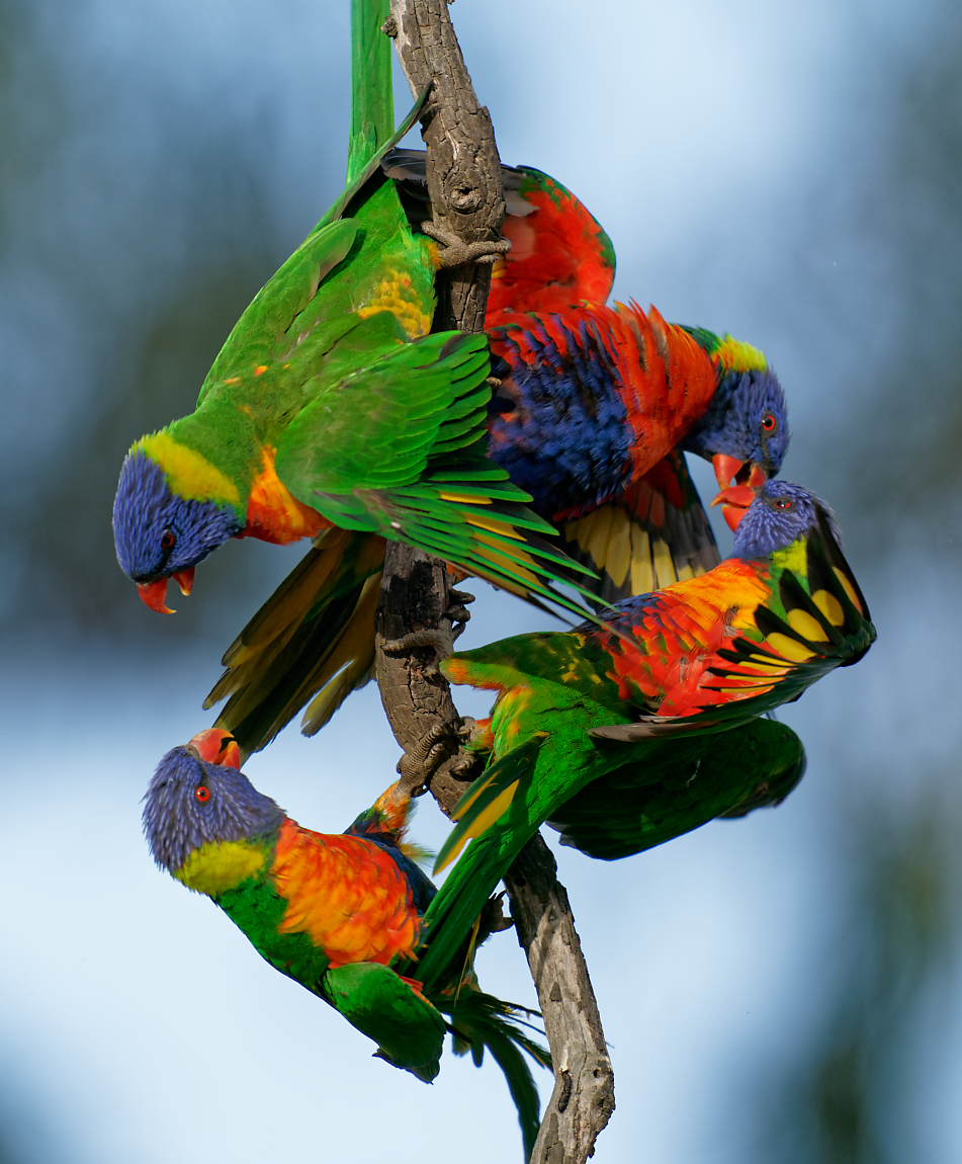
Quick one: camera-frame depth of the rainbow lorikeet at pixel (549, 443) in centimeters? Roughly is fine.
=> 48cm
